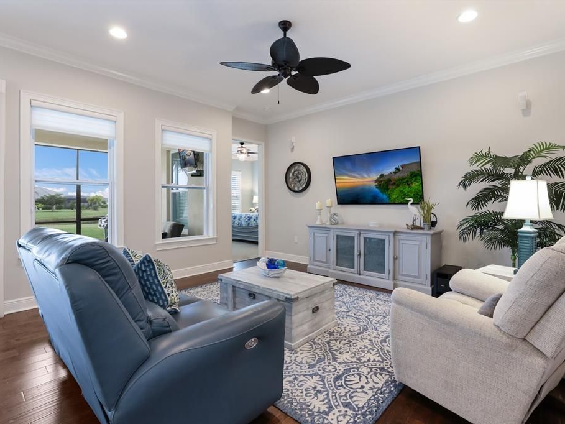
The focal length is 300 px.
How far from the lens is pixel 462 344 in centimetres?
143

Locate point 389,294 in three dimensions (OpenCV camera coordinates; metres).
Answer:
(1.34, 1.04, 3.76)

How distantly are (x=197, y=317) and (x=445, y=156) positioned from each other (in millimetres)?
3701

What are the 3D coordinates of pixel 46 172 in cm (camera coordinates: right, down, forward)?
(-280, -47, 362)

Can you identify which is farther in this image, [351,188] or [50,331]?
[351,188]

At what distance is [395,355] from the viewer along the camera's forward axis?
175 cm

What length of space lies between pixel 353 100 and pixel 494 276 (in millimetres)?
3403

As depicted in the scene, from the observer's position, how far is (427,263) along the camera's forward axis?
145 inches

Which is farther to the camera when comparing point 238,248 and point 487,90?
point 238,248

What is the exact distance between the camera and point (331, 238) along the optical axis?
4.62 m

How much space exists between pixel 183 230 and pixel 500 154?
451 centimetres

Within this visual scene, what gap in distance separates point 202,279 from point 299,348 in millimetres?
2495

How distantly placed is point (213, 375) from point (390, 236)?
3219mm

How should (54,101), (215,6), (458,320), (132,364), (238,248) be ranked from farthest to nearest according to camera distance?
(238,248), (54,101), (215,6), (458,320), (132,364)

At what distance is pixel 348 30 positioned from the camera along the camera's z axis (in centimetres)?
293

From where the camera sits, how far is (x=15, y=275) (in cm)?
322

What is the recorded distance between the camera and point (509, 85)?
11.5ft

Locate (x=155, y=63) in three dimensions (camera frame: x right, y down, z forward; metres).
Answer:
(-1.54, -1.81, 3.69)

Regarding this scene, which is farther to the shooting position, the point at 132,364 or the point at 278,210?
the point at 278,210

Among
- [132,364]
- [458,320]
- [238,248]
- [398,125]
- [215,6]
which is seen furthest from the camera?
[238,248]

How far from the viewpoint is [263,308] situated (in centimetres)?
151

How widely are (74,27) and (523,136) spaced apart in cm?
487

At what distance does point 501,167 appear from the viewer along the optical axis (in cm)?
313
